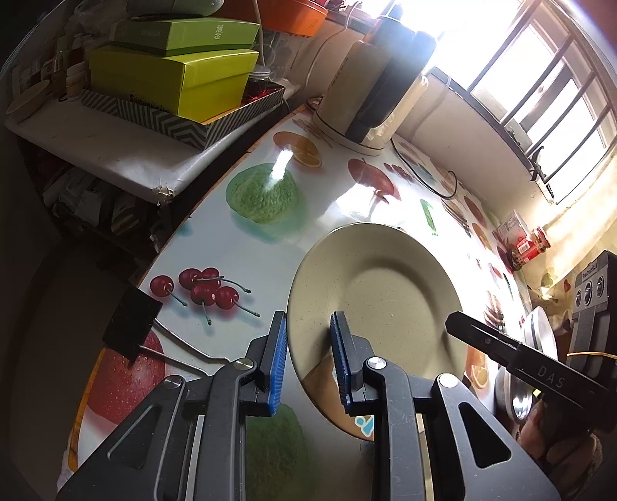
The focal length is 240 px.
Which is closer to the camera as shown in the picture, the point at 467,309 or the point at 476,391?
the point at 476,391

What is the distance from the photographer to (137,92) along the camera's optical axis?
0.19 meters

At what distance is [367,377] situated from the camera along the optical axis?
0.07 m

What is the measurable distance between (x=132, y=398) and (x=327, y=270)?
0.522 ft

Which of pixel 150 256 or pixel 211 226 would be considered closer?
pixel 211 226

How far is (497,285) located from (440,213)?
19.3 cm

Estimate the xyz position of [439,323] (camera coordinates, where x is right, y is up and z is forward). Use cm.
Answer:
(10.2, -5.0, 15.7)

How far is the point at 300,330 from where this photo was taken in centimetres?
11.3

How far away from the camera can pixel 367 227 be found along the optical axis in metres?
0.16

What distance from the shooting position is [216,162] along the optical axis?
269 millimetres

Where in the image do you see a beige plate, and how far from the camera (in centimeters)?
(378,304), 14.6 centimeters

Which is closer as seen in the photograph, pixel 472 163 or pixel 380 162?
pixel 380 162

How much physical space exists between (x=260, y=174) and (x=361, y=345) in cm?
21.4

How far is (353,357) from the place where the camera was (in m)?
0.08

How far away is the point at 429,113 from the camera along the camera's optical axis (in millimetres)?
463

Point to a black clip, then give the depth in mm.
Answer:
(131,323), 130 mm

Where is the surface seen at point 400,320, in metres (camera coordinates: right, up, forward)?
(0.063, -0.042, 0.147)

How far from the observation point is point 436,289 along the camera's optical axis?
6.51 inches

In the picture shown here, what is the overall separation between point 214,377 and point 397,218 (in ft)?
0.98
